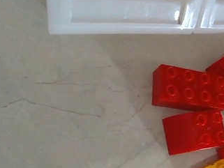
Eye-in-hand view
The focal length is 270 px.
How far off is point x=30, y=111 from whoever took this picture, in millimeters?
211 millimeters from the camera.
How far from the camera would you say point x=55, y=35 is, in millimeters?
Approximately 236 millimeters.
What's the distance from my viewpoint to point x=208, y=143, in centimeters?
I'd say 21.0 centimeters.
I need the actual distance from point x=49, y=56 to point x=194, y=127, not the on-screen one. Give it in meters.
Roughly 0.130 meters in a straight line.
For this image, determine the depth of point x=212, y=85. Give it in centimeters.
Close to 23.2 centimeters.
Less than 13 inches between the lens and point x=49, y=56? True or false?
True
